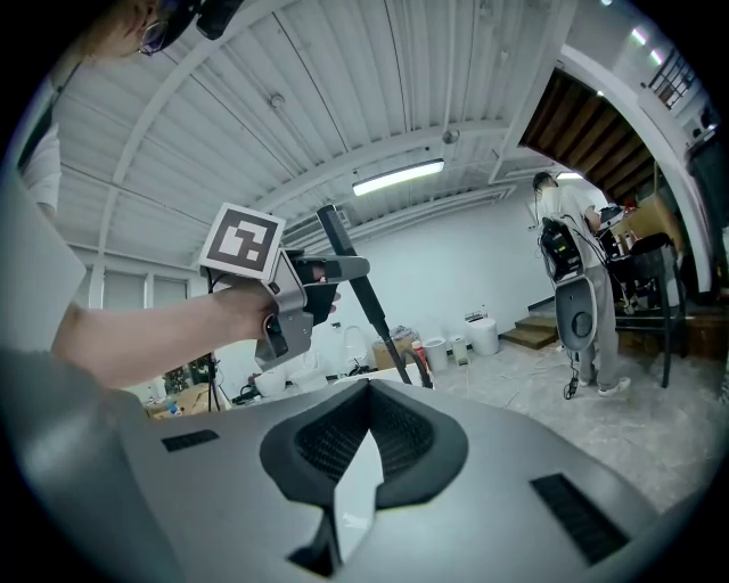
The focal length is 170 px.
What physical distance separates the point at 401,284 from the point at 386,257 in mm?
775

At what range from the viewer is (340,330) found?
4353 millimetres

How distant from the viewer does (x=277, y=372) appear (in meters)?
4.17

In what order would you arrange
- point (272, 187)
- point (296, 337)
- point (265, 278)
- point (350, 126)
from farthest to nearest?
1. point (272, 187)
2. point (350, 126)
3. point (296, 337)
4. point (265, 278)

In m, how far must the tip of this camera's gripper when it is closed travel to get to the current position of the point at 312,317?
0.10

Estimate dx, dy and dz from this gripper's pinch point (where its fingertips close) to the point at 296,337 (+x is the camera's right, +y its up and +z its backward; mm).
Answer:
(-69, -2, -71)

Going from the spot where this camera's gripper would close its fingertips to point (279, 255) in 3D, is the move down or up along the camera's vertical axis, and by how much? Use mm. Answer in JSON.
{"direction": "up", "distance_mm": 83}

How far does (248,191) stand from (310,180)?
1200 millimetres

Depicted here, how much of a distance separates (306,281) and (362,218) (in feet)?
14.98

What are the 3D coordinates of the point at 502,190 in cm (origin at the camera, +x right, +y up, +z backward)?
(354.7, 251.1, -348.3)

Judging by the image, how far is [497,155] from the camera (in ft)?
8.84

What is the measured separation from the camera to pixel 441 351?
316.6 centimetres

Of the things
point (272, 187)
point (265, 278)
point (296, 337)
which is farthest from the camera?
point (272, 187)

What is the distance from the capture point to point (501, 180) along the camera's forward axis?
10.542ft

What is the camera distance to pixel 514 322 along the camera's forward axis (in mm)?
3394

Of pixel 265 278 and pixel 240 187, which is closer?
pixel 265 278

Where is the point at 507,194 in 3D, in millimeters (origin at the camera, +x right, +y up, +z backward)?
(3882, 2564, -3663)

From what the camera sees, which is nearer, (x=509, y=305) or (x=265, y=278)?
(x=265, y=278)

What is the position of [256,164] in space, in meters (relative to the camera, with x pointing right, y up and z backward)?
(-1.741, 1.938, -2.129)

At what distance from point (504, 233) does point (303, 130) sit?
193.16 inches

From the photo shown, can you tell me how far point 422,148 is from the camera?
2.61 metres

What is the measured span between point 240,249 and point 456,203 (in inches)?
187.93

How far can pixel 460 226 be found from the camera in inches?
158.11

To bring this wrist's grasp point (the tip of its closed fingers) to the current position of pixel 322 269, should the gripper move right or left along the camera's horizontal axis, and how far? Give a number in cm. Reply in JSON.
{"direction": "left", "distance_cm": 4.1}

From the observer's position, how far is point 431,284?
13.118 ft

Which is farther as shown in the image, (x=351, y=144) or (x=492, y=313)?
(x=492, y=313)

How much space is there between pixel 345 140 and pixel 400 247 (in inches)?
107.14
